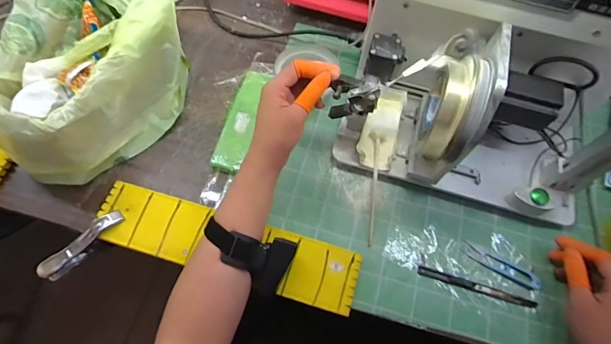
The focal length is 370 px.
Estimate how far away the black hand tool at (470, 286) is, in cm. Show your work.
Opposite edges: (417, 268), (536, 307)
Real size parallel to the image plane ≈ 16.3 cm
Size in the image = √((536 − 417)² + (307 − 268)²) = 125 px
Depth = focal length × real size / size in the image = 370 × 16.3 / 125 = 48.2 cm
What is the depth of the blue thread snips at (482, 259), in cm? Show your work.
Opposite edges: (465, 243), (541, 282)
Real size parallel to the image plane ≈ 11.6 cm
Size in the image = √((541 − 465)² + (282 − 243)²) = 85 px
Depth = focal length × real size / size in the image = 370 × 11.6 / 85 = 50.5 cm
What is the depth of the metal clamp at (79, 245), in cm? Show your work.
Opposite edges: (40, 277), (122, 213)
Real size parallel to the image plane ≈ 13.7 cm
Size in the image = √((122 − 40)² + (277 − 213)²) = 104 px
Depth = focal length × real size / size in the image = 370 × 13.7 / 104 = 48.7 cm
